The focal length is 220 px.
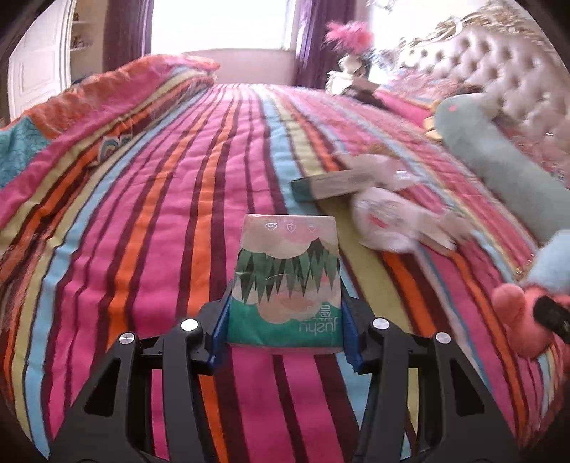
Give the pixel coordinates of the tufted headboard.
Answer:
(506, 71)

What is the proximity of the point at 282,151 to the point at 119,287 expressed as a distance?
0.290 meters

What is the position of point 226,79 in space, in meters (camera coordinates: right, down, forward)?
(-0.658, -1.726, 1.966)

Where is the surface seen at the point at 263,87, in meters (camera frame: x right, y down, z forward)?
(-0.107, -0.760, 0.969)

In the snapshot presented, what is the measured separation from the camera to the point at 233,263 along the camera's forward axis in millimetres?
172

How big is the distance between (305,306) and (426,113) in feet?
3.600

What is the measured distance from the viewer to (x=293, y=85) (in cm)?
211.2

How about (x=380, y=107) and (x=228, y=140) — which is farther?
(x=380, y=107)

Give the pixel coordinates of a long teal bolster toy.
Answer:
(499, 167)

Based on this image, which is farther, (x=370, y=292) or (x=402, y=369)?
(x=370, y=292)

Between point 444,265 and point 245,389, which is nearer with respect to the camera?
point 245,389

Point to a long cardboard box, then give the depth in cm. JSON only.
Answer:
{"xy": [328, 183], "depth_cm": 20.7}

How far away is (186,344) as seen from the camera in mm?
64

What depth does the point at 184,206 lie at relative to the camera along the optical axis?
0.704 ft

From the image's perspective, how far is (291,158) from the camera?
0.313 m

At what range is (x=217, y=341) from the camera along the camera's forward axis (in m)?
0.074

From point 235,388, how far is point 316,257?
0.308 feet

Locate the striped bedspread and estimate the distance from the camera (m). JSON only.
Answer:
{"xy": [160, 221], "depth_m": 0.194}

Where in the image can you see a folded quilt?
(107, 93)

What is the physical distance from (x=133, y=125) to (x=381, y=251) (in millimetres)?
507

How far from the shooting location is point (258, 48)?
1.804 meters

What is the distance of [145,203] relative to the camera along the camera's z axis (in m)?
0.210
